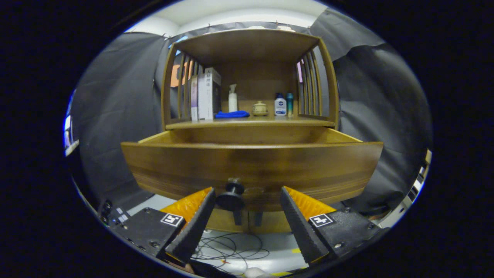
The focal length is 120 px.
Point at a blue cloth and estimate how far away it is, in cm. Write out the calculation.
Pixel: (239, 114)
Opposite edges: (216, 115), (249, 114)
Size in pixels = √((249 − 216)² + (115 − 114)²) = 33 px
Physical size ≈ 14.4 cm
Distance from the camera = focal length × physical size / size in pixels = 120 × 14.4 / 33 = 52.4 cm
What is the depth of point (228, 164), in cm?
15.9
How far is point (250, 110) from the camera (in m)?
0.66
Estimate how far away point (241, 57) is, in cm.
51.1
